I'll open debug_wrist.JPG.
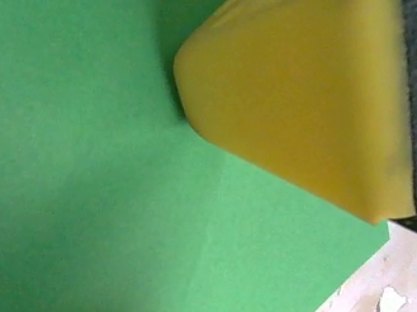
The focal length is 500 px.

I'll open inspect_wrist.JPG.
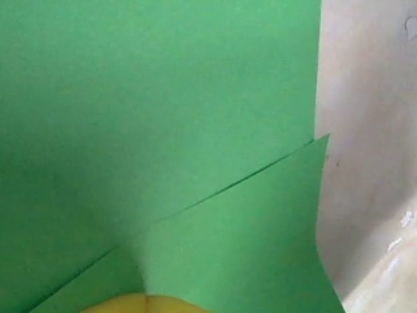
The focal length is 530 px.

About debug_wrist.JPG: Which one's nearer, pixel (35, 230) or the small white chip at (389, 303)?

Pixel (35, 230)

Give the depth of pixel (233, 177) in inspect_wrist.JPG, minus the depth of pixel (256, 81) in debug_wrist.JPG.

33 millimeters

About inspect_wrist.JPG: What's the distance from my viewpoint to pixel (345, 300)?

172 millimeters

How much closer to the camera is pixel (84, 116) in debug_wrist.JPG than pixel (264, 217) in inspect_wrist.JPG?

40 millimeters

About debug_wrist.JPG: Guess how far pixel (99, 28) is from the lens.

76 millimeters

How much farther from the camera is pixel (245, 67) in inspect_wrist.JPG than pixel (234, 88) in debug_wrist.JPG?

22 millimeters

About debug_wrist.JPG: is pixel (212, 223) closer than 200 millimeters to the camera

Yes

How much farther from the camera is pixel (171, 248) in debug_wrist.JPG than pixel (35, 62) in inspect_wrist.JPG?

28 millimeters

